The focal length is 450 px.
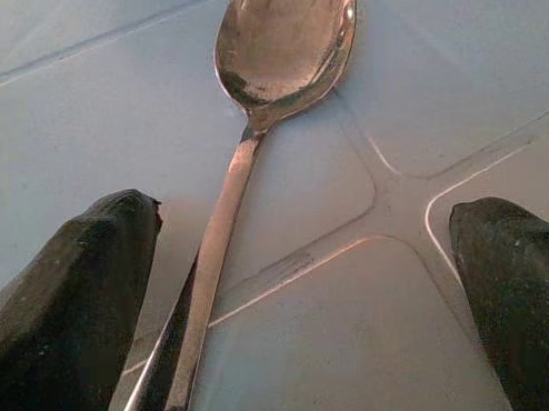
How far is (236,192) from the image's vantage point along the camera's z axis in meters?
0.110

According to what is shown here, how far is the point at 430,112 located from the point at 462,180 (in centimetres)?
2.2

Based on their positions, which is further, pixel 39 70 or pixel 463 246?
pixel 39 70

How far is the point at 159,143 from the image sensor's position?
12.0cm

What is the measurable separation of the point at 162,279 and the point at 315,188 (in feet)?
0.140

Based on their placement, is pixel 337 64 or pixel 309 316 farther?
pixel 337 64

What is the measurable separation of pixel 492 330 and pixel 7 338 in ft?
0.262

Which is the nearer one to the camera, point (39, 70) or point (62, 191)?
point (62, 191)

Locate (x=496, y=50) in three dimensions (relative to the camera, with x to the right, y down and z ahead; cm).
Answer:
(6.5, -4.5, 13.0)

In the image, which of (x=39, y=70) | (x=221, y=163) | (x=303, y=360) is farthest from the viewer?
(x=39, y=70)

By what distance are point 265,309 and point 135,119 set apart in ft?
0.217

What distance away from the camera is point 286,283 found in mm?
101

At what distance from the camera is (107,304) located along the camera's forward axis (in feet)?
0.241

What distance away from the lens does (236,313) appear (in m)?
0.098

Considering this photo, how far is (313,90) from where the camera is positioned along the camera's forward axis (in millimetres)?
123

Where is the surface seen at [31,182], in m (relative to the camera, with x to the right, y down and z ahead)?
(-0.065, -0.006, 0.117)

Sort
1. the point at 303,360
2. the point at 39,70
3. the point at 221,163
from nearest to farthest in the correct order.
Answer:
the point at 303,360 < the point at 221,163 < the point at 39,70

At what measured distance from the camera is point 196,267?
100 mm

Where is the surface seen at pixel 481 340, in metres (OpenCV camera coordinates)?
(0.041, 0.027, 0.092)

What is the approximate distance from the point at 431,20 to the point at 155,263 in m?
0.110

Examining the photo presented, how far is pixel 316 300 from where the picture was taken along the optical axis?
99 millimetres

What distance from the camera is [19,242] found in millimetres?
108

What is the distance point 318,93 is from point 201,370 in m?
0.076
